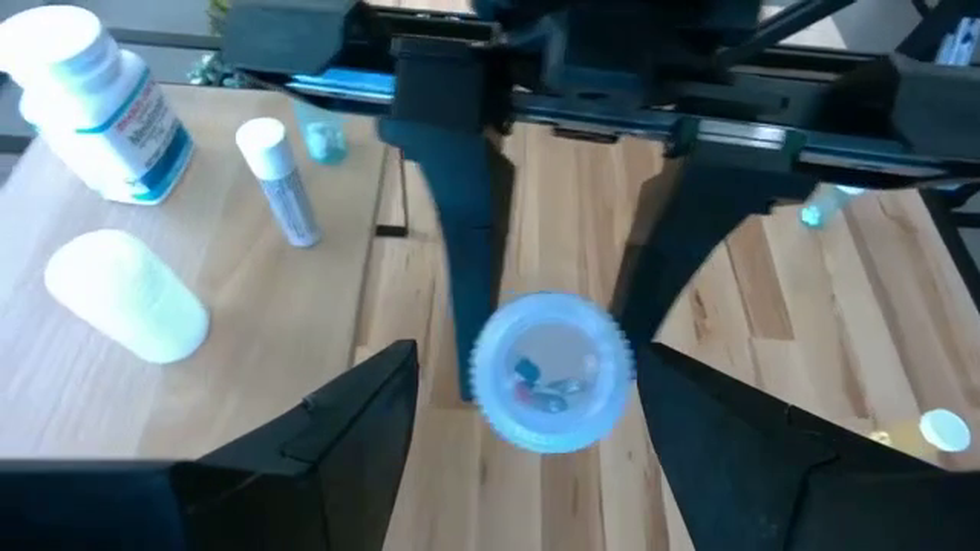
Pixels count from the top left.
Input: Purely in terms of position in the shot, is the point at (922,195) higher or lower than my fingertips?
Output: higher
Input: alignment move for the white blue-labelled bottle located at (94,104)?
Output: 18.6 cm to the left / 5.4 cm up
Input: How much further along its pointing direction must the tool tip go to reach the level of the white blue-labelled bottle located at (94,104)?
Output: about 13.2 cm
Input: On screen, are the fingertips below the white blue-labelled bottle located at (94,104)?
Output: yes
